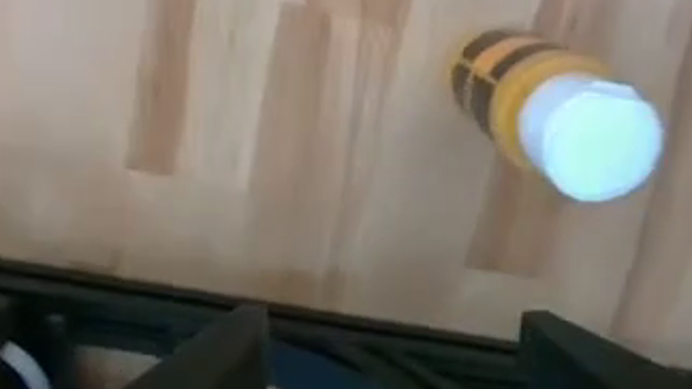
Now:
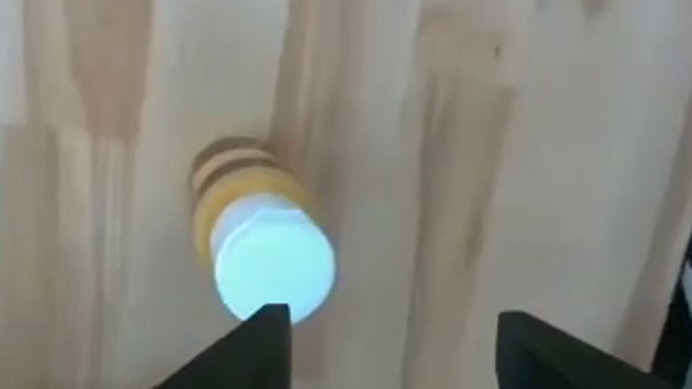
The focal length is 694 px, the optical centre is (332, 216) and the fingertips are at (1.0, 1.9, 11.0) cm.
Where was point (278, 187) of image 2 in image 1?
[593, 70]
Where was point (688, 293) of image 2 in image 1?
out of view
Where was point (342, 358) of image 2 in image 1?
[568, 260]
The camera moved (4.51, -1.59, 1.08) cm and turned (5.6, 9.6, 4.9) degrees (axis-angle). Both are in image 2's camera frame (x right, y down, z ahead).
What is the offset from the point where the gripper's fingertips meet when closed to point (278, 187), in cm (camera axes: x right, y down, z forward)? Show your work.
Match in image 1: (593, 70)
Lens distortion: small
Without the rotation = (593, 70) rotated by (-5.6, -9.6, -4.9) degrees = (454, 129)
Shift in x = 454 - 278 = 176 px
Pixels from centre = 454 - 332 = 122 px
Depth = (focal length * move right - pixels from centre * move ahead) / shift = (694 * 4.51 - 122 * 1.08) / 176 = (3129.94 - 131.76) / 176 = 2998.18 / 176 = 17.0 cm
Right of the camera = (x - centre x) * depth / focal length = (278 - 332) * 17.0 / 694 = -1.3 cm
Down from the camera = (y - centre y) * depth / focal length = (187 - 216) * 17.0 / 694 = -0.7 cm
From the fingertips = (right, down, depth) - fingertips = (-1.3, -0.7, 17.0) - (1.0, 1.9, 11.0) = (-2.3, -2.6, 6.0) cm
Between the fingers? no
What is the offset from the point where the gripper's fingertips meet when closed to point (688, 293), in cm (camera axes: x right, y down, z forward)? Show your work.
Match in image 1: out of view, so can't triangulate
Depth by eye ≈ 29.5 cm
Right of the camera ≈ 15.3 cm
Down from the camera ≈ 3.3 cm
From the fingertips = (right, down, depth) - fingertips = (15.3, 3.3, 29.5) - (1.0, 1.9, 11.0) = (14.3, 1.4, 18.5) cm
Between the fingers? no
